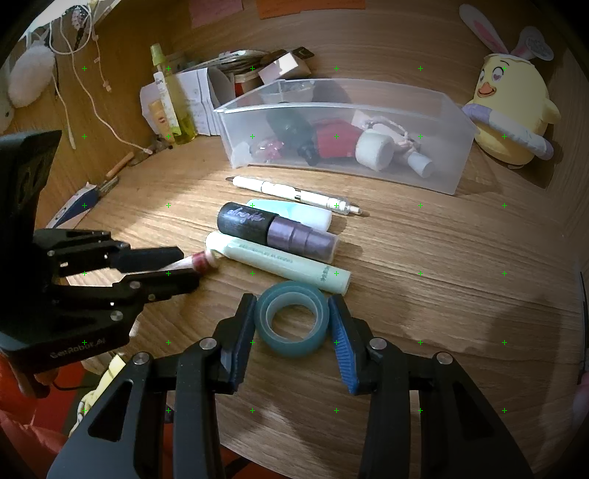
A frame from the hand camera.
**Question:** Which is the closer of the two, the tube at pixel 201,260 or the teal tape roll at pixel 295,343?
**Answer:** The teal tape roll.

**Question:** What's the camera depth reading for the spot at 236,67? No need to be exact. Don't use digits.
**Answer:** Two hundred ninety-one millimetres.

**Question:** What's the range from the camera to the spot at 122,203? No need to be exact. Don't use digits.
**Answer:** Two hundred seventy millimetres.

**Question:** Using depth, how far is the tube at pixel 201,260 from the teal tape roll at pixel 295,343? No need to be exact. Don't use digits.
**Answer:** Ninety-two millimetres.

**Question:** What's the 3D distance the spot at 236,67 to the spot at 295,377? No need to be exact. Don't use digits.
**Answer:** Four hundred twenty-four millimetres.

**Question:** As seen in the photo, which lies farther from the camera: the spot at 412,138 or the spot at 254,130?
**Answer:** The spot at 254,130.

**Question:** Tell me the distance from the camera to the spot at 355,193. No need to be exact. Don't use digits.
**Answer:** One hundred ninety-eight millimetres.

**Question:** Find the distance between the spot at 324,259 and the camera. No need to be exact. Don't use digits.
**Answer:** One hundred forty-two millimetres.

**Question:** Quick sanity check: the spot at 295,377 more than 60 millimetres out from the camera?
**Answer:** Yes.

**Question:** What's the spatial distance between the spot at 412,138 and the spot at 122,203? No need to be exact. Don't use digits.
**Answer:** Three hundred seventy-four millimetres.

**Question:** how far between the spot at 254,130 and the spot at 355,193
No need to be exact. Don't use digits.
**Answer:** One hundred twenty-one millimetres.

